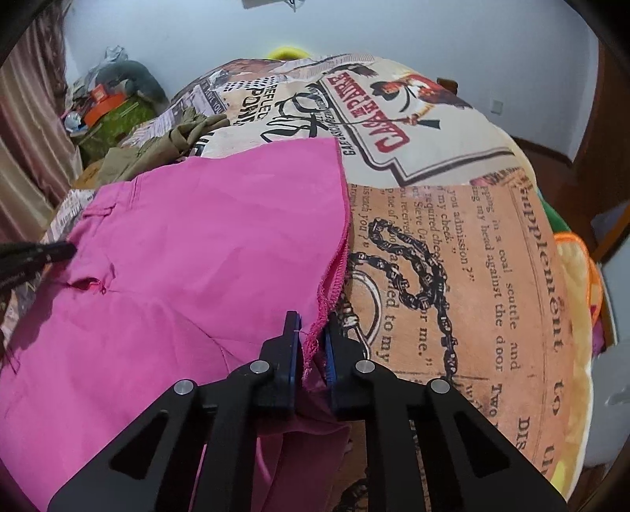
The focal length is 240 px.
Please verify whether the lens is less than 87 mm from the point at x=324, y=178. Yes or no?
No.
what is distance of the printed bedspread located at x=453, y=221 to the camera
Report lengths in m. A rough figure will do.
The camera is 0.16 m from the printed bedspread located at x=453, y=221.
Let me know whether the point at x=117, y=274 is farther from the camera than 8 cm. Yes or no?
Yes.
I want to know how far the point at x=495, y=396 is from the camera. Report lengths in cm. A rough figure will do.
Roughly 9 cm from the viewpoint.
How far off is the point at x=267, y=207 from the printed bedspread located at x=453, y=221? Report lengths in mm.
Roughly 145 mm.
